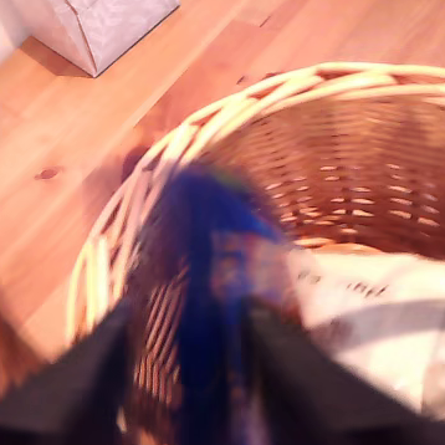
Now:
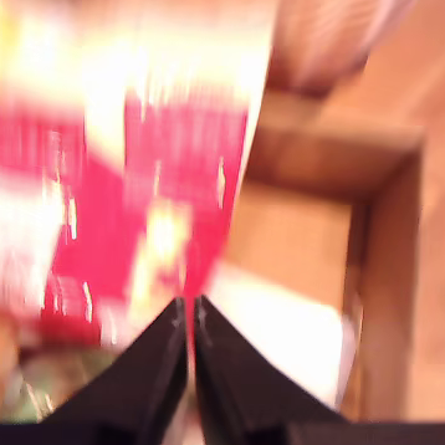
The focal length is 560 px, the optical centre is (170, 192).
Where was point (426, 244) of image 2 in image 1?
out of view
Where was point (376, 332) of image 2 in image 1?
out of view
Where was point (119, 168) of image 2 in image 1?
out of view
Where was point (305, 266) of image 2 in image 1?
out of view
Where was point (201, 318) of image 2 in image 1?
on the gripper
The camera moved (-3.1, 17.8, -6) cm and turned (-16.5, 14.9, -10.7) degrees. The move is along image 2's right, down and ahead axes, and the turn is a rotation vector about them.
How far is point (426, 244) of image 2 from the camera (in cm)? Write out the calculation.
In image 1: out of view, so can't triangulate
Depth by eye ≈ 26.8 cm
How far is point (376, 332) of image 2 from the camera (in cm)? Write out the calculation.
In image 1: out of view, so can't triangulate
Depth by eye ≈ 22.9 cm
